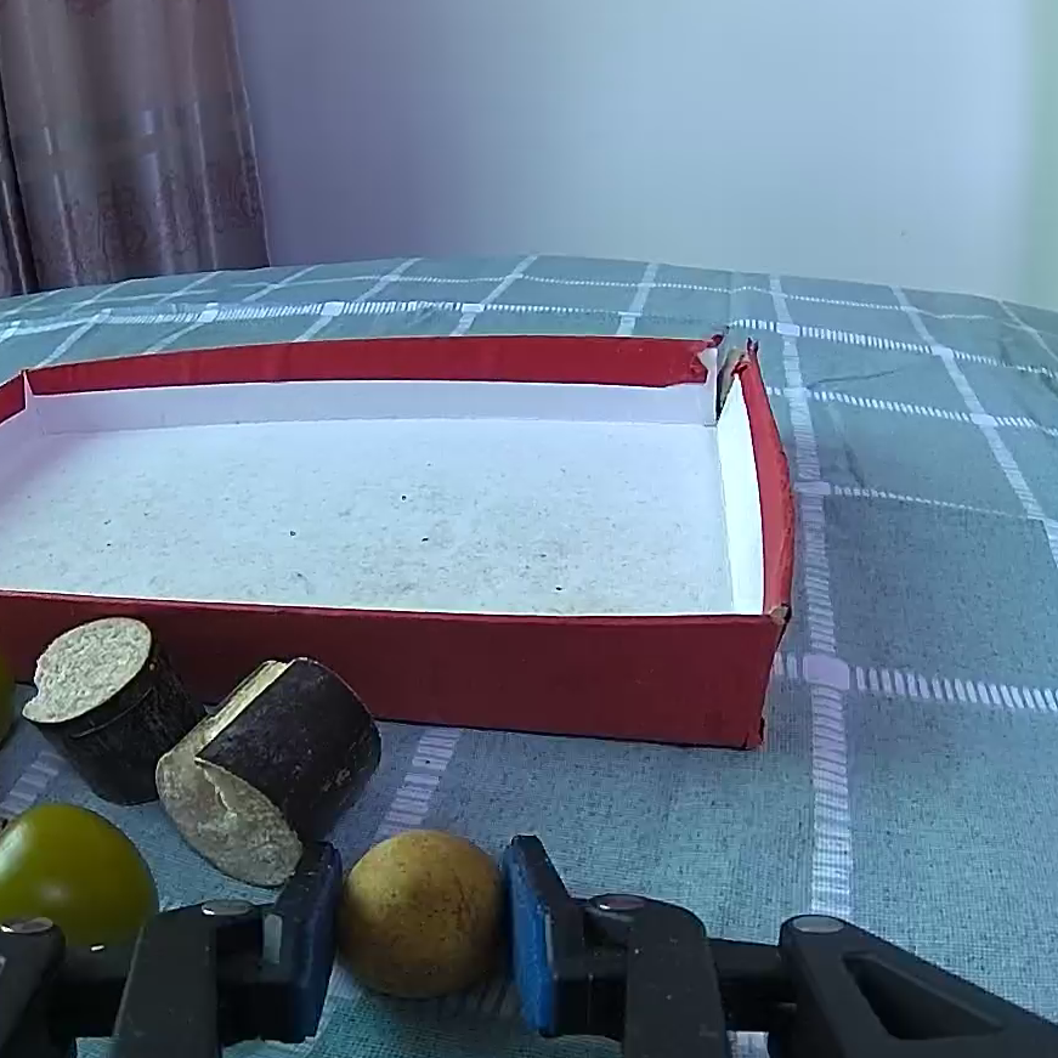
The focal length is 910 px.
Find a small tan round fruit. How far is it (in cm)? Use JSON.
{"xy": [419, 921], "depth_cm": 12.4}
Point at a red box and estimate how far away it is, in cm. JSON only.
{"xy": [554, 465], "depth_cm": 31.5}
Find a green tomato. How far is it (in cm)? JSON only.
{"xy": [68, 866], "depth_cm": 14.5}
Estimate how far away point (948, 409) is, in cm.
35.4
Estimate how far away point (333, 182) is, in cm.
125.7
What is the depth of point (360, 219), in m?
1.271
